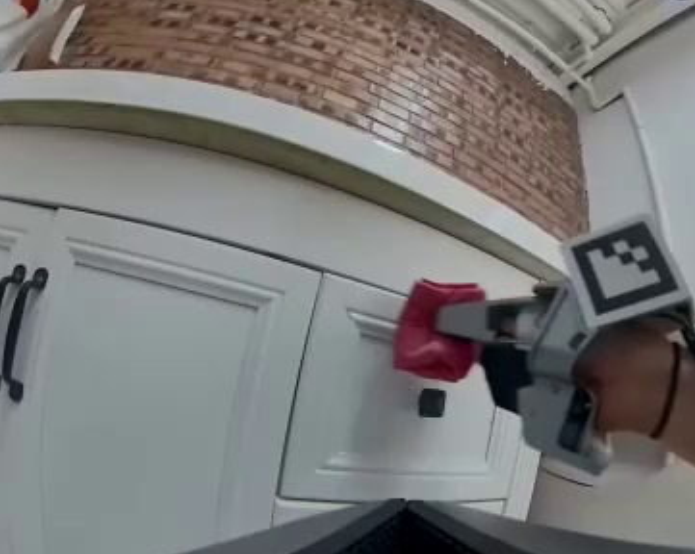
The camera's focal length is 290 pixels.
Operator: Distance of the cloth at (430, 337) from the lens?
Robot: 0.247 meters
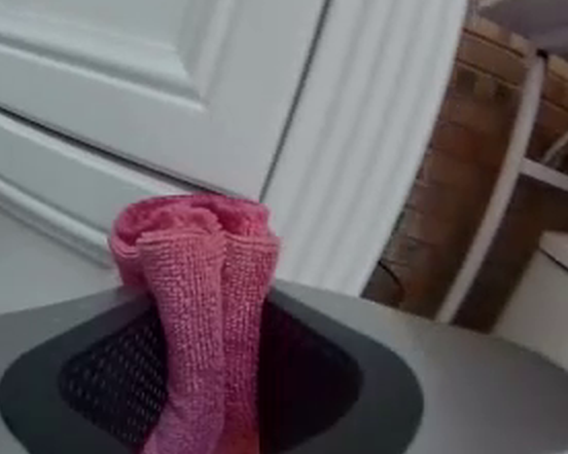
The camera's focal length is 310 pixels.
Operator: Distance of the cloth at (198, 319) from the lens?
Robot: 0.088 meters
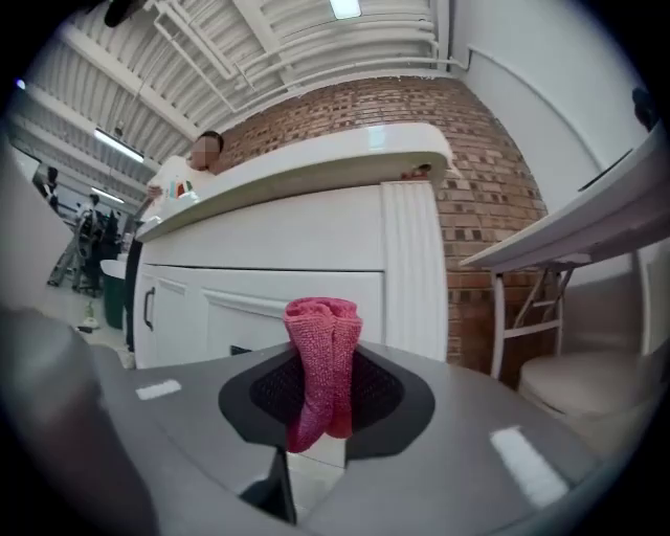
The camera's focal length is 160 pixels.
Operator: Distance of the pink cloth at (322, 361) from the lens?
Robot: 0.081 meters
